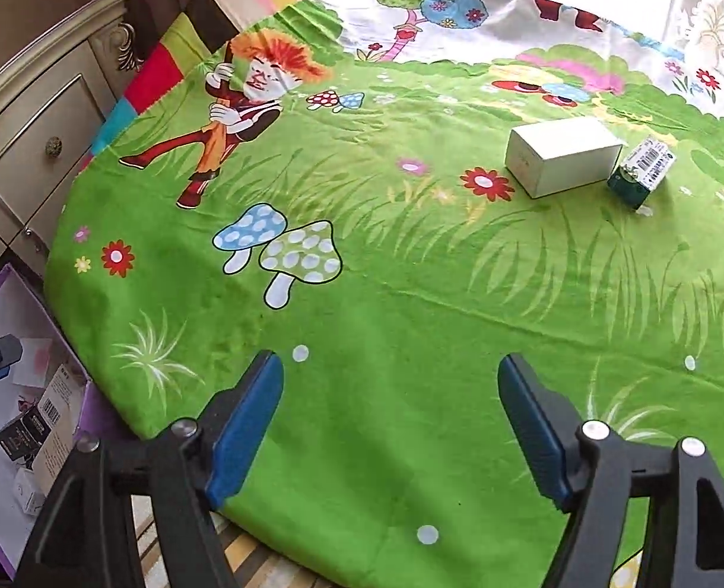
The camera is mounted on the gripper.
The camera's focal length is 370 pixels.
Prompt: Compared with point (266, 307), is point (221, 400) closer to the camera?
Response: Yes.

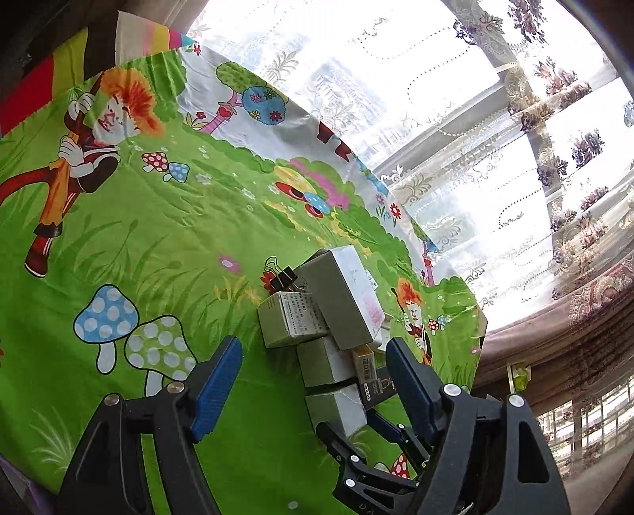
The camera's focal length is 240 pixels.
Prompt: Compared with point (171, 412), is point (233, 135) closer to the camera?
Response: No.

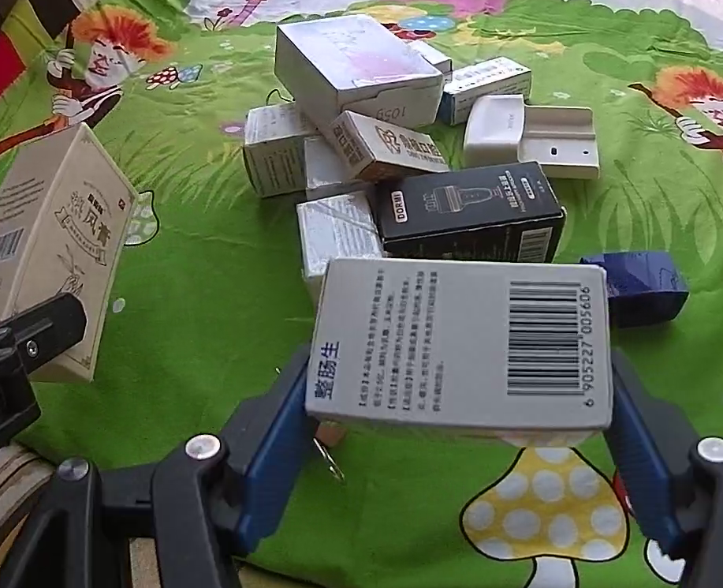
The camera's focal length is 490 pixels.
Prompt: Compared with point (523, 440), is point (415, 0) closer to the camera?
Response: No.

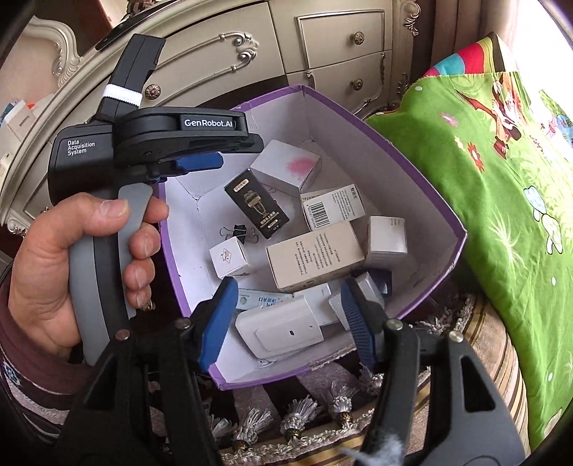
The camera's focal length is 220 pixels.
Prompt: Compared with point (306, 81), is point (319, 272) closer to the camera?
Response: Yes.

